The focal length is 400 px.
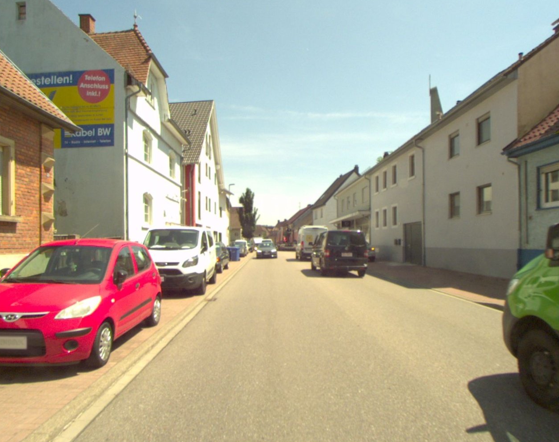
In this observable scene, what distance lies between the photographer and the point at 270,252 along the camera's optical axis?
3362cm

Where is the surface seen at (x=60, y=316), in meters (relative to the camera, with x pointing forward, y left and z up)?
(4.91, 2.73, -1.20)

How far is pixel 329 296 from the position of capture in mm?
11553

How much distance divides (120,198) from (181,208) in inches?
363

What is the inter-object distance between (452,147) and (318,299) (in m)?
11.8

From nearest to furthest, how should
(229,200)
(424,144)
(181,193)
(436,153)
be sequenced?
(436,153) → (424,144) → (181,193) → (229,200)

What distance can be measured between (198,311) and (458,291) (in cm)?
820

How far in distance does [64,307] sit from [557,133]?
42.7 ft

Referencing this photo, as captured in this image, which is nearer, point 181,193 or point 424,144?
point 424,144

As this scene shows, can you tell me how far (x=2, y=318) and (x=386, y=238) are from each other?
87.3 ft

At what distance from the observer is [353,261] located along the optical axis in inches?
612

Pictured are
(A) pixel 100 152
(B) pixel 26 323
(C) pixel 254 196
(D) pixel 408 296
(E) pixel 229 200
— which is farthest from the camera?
(C) pixel 254 196

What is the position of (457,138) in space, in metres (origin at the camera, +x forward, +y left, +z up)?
(18.84, -8.06, 3.67)

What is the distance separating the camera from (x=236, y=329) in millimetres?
7587

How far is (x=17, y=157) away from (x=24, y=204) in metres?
1.07

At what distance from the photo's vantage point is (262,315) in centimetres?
882

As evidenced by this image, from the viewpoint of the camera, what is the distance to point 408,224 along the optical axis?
24.3 meters

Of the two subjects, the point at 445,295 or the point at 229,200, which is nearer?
the point at 445,295

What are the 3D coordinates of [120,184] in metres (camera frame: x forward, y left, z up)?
(15.38, 6.08, 1.36)

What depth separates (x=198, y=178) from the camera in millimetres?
31077

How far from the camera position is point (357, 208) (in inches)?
1501

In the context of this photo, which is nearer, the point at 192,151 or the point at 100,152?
the point at 100,152

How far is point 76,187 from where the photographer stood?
15.5 metres
